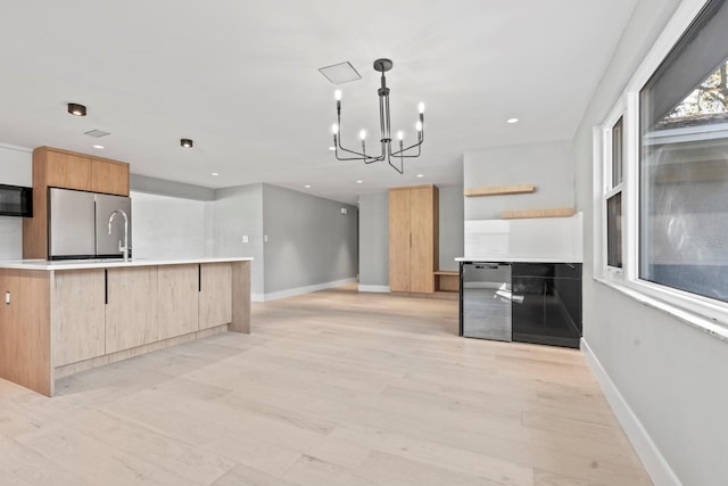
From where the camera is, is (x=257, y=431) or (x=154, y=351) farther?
(x=154, y=351)

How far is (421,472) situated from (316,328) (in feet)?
9.88

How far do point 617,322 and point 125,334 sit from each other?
3.90 meters

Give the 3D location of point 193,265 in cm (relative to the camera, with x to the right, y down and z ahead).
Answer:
(-186, 25, 384)

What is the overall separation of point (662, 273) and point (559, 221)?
2703 millimetres

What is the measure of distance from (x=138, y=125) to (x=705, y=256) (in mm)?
4615

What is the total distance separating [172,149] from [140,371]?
2981mm

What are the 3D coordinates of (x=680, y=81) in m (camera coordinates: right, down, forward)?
(1.41, -0.72, 1.56)

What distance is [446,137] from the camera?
417 centimetres

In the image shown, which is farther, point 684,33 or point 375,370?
point 375,370

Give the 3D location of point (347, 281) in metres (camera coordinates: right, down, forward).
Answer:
(-0.47, 1.10, 9.93)

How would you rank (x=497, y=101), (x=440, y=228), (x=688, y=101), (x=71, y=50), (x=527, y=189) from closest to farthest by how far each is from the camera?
(x=688, y=101), (x=71, y=50), (x=497, y=101), (x=527, y=189), (x=440, y=228)

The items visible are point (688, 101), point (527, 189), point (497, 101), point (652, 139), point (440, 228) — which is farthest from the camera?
point (440, 228)

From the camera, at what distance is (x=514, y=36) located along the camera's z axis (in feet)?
7.18

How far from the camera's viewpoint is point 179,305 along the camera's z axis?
3654mm

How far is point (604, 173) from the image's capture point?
285 cm

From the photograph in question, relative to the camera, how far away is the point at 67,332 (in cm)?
272

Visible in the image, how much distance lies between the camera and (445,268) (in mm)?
7738

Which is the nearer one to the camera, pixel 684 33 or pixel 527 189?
pixel 684 33

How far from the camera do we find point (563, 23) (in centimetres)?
206

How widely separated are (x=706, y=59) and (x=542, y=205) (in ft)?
10.5

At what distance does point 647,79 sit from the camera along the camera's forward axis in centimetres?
189

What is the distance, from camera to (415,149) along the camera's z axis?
471cm
